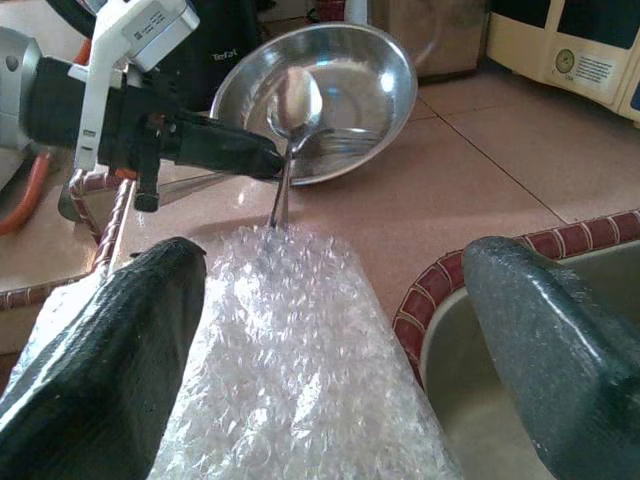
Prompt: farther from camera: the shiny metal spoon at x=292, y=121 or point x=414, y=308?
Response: shiny metal spoon at x=292, y=121

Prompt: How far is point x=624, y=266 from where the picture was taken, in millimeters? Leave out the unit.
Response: 254

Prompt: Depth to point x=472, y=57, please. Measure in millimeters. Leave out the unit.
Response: 431

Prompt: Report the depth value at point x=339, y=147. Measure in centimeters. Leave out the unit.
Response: 31.5

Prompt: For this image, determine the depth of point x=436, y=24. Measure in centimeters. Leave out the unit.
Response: 40.4

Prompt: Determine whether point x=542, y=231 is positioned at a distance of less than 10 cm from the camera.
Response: No

